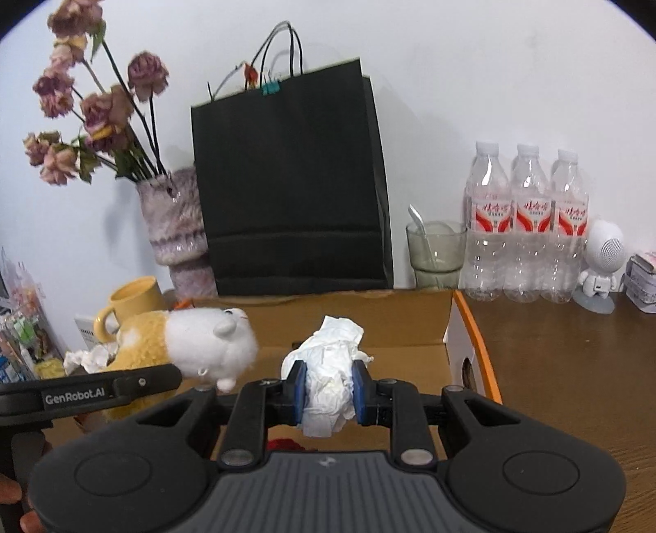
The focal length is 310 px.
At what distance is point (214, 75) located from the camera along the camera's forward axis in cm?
39.9

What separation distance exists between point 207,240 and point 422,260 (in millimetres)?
307

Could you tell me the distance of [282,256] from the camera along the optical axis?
1.317 ft

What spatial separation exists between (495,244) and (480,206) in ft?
0.191

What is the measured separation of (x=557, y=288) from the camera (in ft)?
1.240

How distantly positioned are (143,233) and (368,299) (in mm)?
577

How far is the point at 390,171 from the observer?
1.369 feet

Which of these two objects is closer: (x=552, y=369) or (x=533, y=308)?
(x=552, y=369)

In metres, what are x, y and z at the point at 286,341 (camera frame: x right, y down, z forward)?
(-0.053, 0.058, 0.374)

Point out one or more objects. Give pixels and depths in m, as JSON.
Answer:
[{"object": "crumpled tissue", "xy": [330, 369], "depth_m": 0.133}]

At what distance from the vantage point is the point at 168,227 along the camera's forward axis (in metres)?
0.422

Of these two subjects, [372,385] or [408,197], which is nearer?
[372,385]

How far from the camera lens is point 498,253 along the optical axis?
0.374 metres

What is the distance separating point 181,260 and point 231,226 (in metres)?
0.119

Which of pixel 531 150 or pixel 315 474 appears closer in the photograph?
pixel 315 474

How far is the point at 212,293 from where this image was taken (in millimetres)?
508

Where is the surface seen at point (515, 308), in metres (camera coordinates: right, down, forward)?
(0.268, 0.020, 0.381)

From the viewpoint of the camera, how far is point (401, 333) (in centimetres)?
33.9
